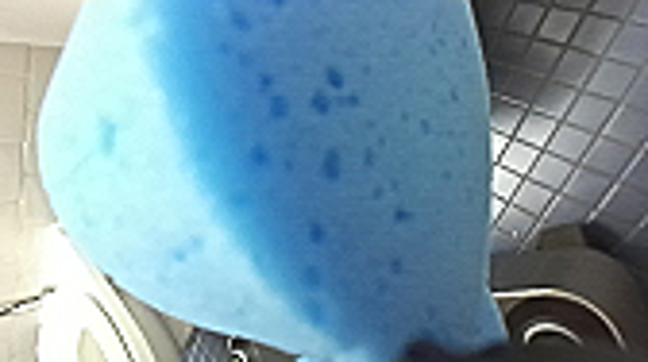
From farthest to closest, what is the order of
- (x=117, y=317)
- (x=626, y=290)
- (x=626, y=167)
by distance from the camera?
1. (x=117, y=317)
2. (x=626, y=167)
3. (x=626, y=290)

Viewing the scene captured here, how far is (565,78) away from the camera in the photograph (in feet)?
1.619

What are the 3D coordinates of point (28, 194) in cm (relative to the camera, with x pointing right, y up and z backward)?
(-71.3, -2.6, -83.4)

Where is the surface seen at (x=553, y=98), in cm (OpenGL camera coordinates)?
(36.0, 13.0, -50.4)

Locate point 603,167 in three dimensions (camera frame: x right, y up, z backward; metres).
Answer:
(0.413, 0.024, -0.478)

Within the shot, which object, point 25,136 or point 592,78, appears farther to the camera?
point 25,136

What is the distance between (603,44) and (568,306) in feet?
1.222

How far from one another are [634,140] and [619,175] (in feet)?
0.166

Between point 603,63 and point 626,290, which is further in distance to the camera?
point 603,63

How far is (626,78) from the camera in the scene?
0.456 meters

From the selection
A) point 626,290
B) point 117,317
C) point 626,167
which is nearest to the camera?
point 626,290

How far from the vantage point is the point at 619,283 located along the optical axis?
0.336 metres

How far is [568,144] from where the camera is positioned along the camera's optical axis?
49.5 cm

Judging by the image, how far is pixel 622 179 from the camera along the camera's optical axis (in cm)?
46.4

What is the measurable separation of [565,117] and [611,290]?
275 millimetres

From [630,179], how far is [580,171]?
0.057 m

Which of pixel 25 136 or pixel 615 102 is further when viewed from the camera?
pixel 25 136

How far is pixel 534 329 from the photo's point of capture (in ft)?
1.092

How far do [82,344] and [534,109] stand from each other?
1.068 meters

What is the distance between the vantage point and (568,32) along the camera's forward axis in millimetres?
486

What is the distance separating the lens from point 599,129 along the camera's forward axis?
18.82 inches

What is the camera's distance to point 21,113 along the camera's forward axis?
0.754 metres

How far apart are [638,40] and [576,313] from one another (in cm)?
38.8
